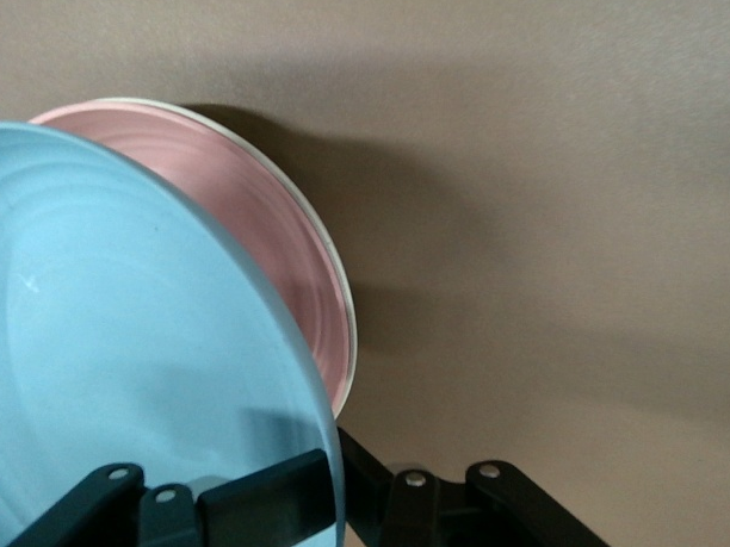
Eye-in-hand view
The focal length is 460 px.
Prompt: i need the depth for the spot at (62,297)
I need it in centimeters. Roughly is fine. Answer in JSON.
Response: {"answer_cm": 16}

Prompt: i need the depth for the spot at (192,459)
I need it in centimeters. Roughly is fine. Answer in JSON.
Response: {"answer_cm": 16}

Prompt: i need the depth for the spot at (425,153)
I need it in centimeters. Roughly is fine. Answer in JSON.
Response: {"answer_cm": 19}

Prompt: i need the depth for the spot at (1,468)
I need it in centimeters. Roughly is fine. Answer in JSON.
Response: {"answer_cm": 18}

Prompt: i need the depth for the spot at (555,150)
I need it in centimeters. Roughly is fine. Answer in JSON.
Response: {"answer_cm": 18}

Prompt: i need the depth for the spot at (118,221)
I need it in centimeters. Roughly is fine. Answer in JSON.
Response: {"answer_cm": 14}

